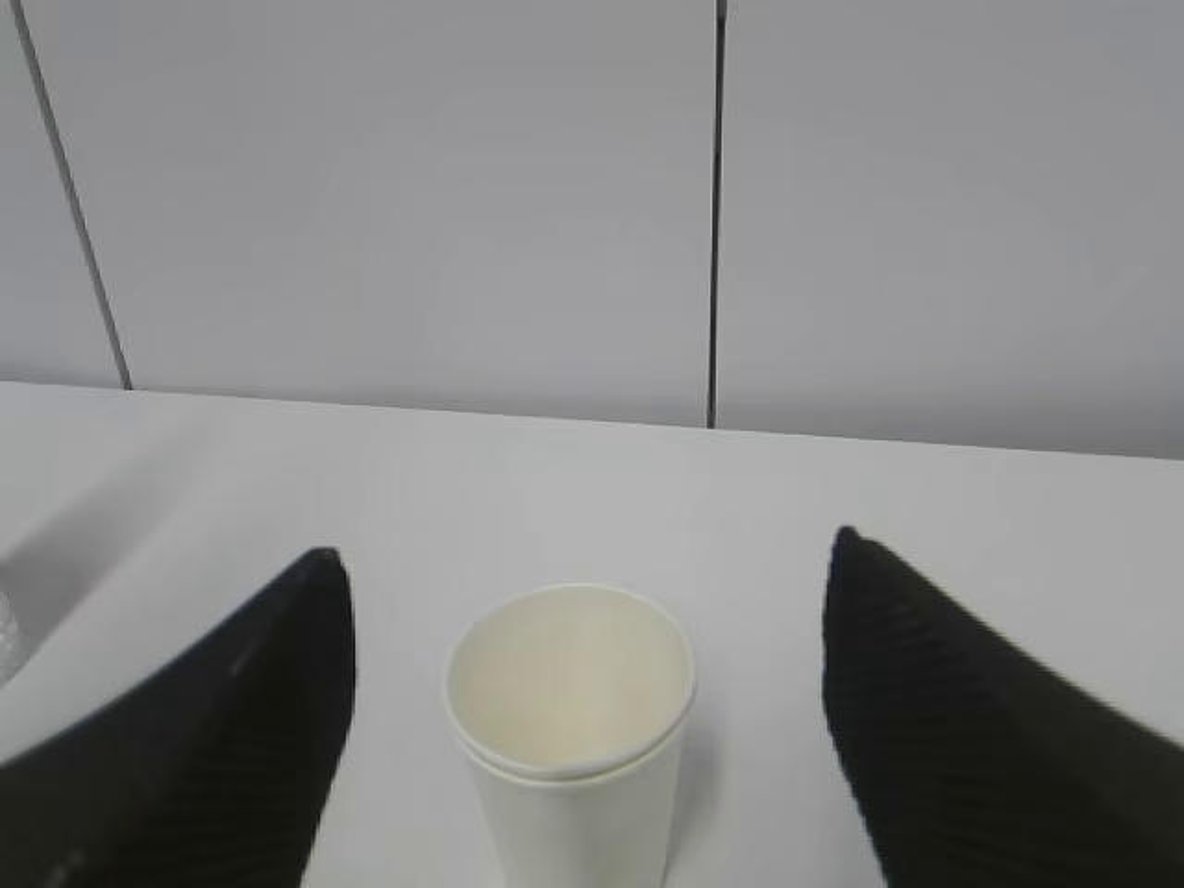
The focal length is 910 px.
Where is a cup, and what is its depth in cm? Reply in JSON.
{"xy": [568, 683], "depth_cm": 29.4}
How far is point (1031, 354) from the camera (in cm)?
51.1
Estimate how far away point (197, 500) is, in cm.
50.4
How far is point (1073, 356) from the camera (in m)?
0.507
